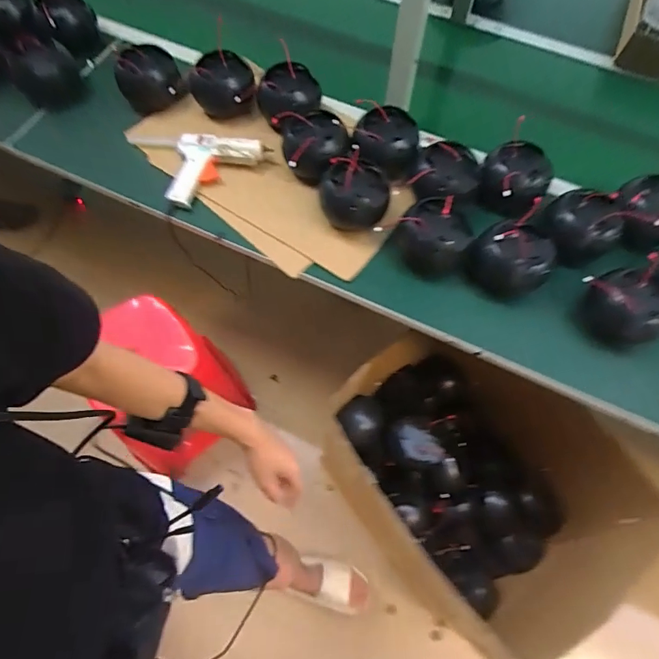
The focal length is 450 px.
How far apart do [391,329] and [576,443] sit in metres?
0.544

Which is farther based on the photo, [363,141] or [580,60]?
[580,60]

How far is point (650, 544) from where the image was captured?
0.814 metres

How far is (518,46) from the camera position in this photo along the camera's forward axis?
1.094 m

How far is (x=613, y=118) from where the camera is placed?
1.112 m

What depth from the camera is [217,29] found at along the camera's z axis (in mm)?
1223

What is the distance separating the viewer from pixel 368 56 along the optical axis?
3.598 ft

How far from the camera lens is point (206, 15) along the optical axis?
1189mm

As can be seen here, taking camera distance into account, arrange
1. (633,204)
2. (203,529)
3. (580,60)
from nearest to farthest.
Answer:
(203,529) < (633,204) < (580,60)

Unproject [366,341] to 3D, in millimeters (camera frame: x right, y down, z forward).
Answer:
(107, 35, 1311)

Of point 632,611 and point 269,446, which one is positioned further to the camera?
point 632,611

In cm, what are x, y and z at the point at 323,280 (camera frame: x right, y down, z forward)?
(-1.1, -8.8, 80.9)

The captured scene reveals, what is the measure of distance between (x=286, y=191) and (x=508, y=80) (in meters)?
0.697

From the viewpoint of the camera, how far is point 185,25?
1.229 meters

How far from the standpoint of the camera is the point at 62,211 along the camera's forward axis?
135.7cm

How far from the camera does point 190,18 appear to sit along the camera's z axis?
3.948 feet

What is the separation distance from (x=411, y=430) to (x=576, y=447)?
0.432 m

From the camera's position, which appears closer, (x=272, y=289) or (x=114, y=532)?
(x=114, y=532)

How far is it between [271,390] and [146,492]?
0.928 meters

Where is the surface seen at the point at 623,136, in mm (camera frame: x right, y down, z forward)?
(729, -479, 1116)

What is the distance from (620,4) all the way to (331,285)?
1.247m

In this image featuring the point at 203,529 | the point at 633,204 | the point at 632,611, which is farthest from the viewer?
the point at 632,611

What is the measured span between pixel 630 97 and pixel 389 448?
101.5cm
